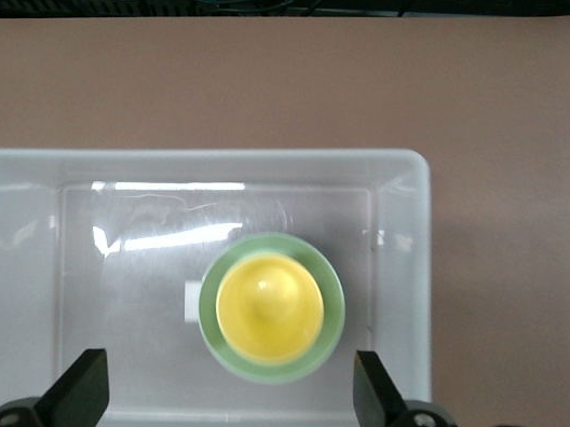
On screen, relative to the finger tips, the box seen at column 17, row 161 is higher.
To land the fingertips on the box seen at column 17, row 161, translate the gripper 7 inches to the left, 4 inches up and 6 inches forward.
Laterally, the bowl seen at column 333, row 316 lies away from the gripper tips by 3 inches to the right.
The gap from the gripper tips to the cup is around 6 inches.
